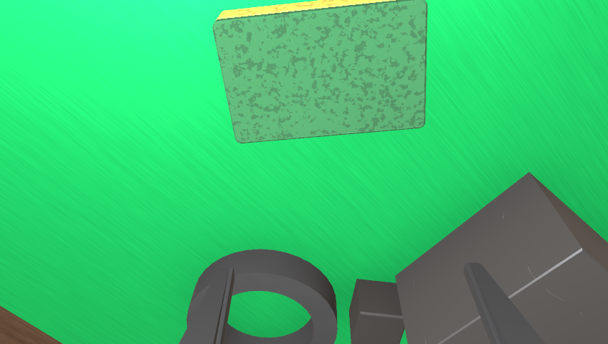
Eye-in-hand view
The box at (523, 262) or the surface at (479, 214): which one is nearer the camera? The box at (523, 262).
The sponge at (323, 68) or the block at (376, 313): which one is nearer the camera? The sponge.
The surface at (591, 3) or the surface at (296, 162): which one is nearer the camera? The surface at (591, 3).
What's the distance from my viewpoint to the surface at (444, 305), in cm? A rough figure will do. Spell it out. Thirty centimetres.
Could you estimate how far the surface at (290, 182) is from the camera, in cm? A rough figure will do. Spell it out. Thirty-two centimetres.
